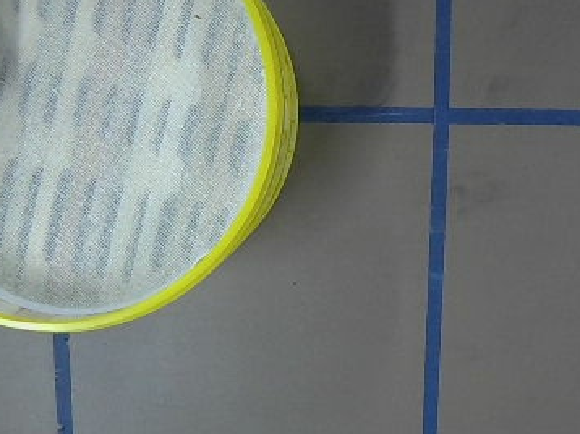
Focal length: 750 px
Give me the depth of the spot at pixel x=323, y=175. It's roughly 48.0 cm from the lens.
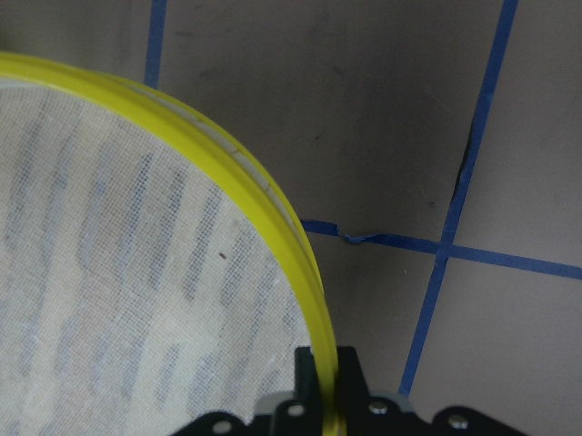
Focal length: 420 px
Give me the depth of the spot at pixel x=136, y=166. It's roughly 15.1 cm from the lens.
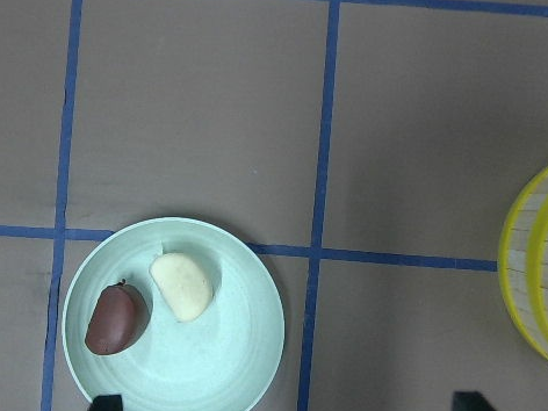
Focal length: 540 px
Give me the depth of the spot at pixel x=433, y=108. It's roughly 51.2 cm from the lens.
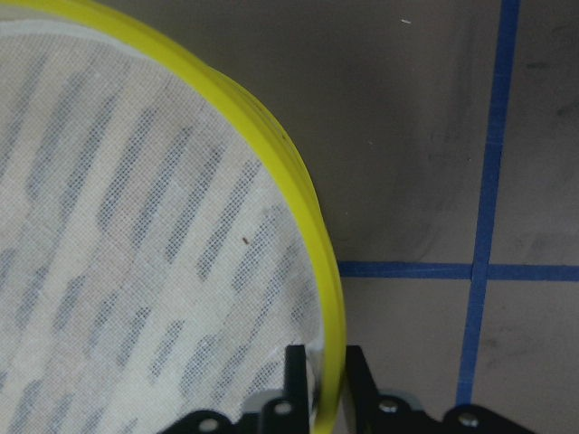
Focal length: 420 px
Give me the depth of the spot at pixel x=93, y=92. It's roughly 14.2 cm from the lens.
